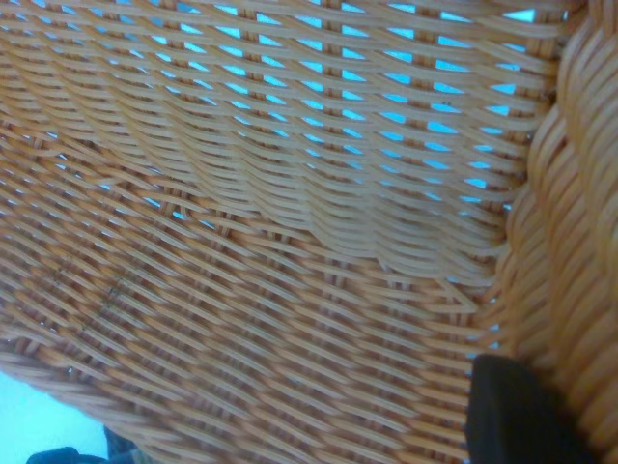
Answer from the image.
- what is distance of the spot at (497, 374) to the camera
Roughly is fine.
- The spot at (497, 374) sits about 11 cm away.
- Could you check which is nearer to the camera, the spot at (513, 375) or the spot at (575, 449)?
- That's the spot at (575, 449).
- How much distance separates the camera from the spot at (531, 433)? Roughly is fine.
- About 9 cm from the camera.
- Estimate the distance that separates the spot at (531, 433) and the spot at (513, 375). Roughly is fine.
- About 2 cm.
